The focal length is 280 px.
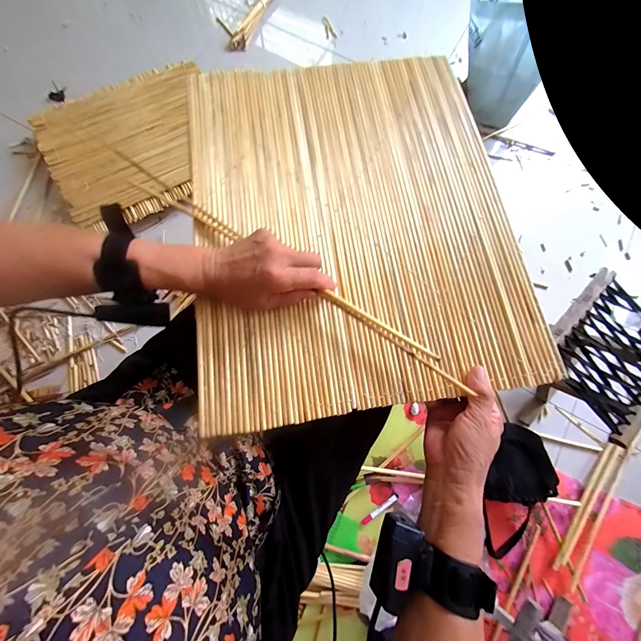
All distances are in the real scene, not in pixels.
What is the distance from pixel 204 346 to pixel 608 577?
1.11 m

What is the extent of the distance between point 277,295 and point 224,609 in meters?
0.25

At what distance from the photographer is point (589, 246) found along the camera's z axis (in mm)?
855

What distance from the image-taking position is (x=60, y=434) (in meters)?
0.19

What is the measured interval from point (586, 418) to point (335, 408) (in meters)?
0.86

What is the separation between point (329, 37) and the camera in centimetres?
101.4

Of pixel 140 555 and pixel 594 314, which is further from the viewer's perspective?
pixel 594 314

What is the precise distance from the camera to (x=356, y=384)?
12.40 inches

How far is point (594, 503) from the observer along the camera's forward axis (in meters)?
0.70

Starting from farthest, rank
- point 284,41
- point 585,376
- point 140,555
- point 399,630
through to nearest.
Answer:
point 284,41
point 585,376
point 399,630
point 140,555

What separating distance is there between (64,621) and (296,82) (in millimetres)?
600

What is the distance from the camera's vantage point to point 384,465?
70.9 cm

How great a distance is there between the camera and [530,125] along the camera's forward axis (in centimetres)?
93.6

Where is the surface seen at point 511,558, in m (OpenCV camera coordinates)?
(0.477, 0.596, 0.691)

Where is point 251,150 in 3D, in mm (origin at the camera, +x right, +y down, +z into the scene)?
(-100, -246, 399)

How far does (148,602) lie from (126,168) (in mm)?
985

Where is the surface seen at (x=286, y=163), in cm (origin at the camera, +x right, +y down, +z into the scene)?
(-4.9, -22.5, 39.7)

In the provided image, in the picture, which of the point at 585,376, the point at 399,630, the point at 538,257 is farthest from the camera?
the point at 538,257

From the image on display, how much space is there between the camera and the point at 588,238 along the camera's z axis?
865mm

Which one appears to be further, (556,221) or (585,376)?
(556,221)

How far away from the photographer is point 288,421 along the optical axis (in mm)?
304

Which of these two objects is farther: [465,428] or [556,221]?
[556,221]

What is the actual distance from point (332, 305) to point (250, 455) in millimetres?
195
